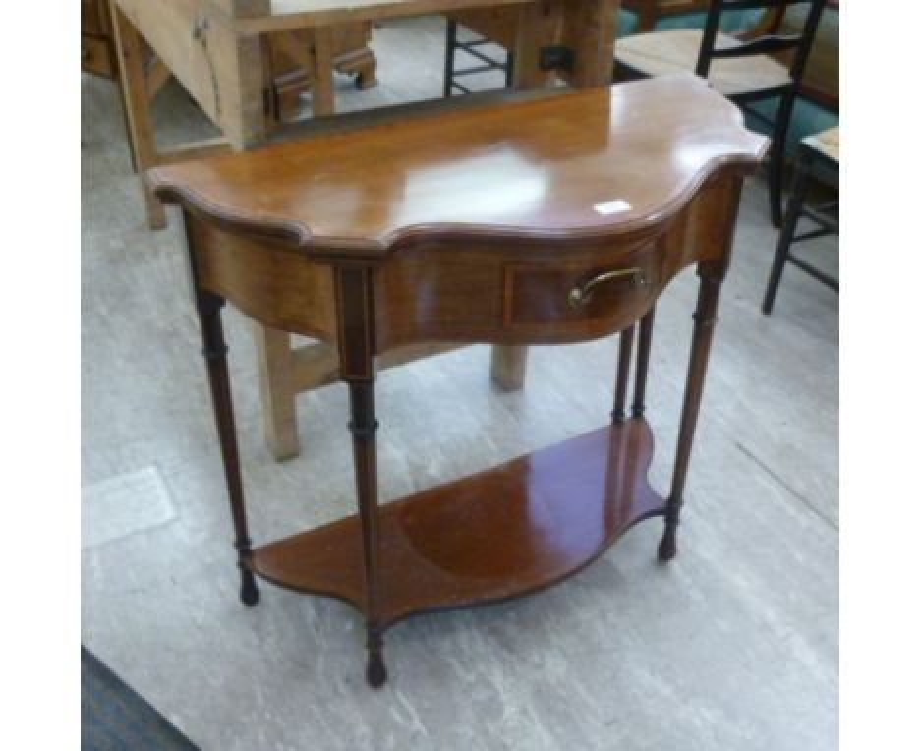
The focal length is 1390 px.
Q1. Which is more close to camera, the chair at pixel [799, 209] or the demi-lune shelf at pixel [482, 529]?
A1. The demi-lune shelf

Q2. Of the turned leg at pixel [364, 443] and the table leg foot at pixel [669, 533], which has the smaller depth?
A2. The turned leg

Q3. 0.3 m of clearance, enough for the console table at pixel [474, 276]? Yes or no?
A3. No

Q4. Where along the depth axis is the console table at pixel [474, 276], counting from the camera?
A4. 1.98 m

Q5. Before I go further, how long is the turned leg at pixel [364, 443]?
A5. 0.60 m

